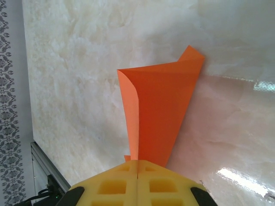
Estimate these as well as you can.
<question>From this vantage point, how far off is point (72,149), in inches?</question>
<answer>14.4in</answer>
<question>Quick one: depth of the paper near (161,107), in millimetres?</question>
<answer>125mm</answer>
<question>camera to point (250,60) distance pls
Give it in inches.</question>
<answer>4.7in</answer>
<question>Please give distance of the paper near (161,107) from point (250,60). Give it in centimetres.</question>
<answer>7.3cm</answer>
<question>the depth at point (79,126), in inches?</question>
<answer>12.9in</answer>
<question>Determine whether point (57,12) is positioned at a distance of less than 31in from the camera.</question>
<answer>yes</answer>
